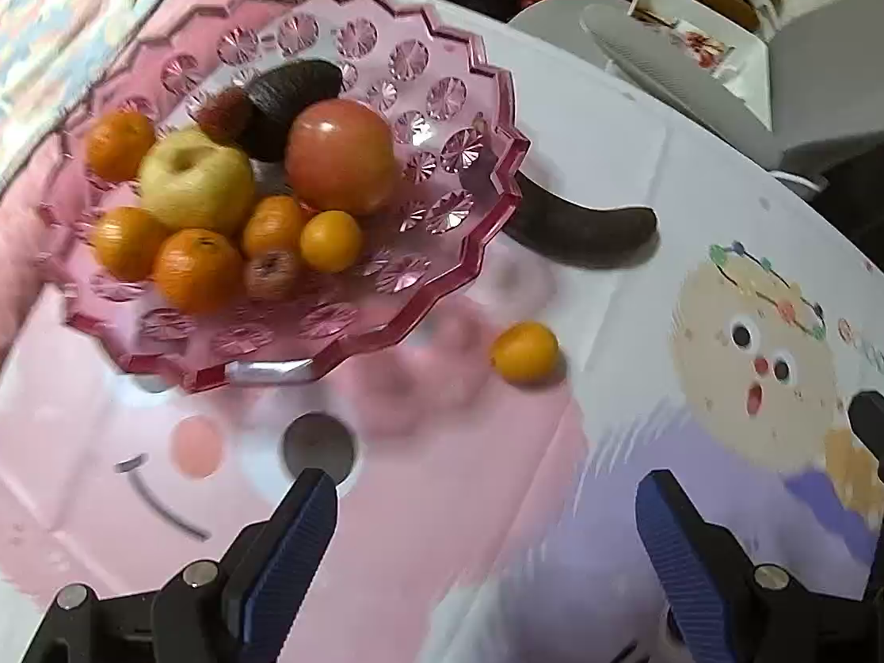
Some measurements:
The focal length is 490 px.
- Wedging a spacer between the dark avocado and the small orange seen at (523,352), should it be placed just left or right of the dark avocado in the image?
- Right
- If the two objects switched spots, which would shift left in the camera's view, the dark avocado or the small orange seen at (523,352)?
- The small orange
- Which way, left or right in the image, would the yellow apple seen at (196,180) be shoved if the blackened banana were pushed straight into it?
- Left
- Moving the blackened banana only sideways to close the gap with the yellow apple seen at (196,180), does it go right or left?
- Left
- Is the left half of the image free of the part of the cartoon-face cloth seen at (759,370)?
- Yes
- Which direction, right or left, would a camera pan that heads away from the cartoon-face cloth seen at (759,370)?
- Left
